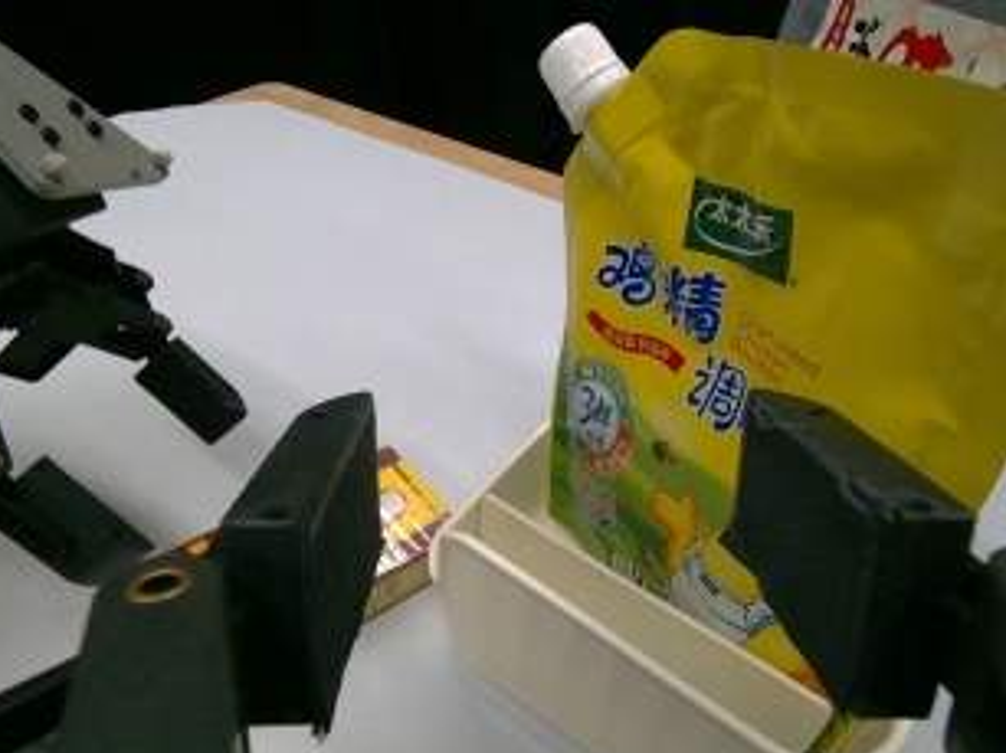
the cap - width	0.02 m.
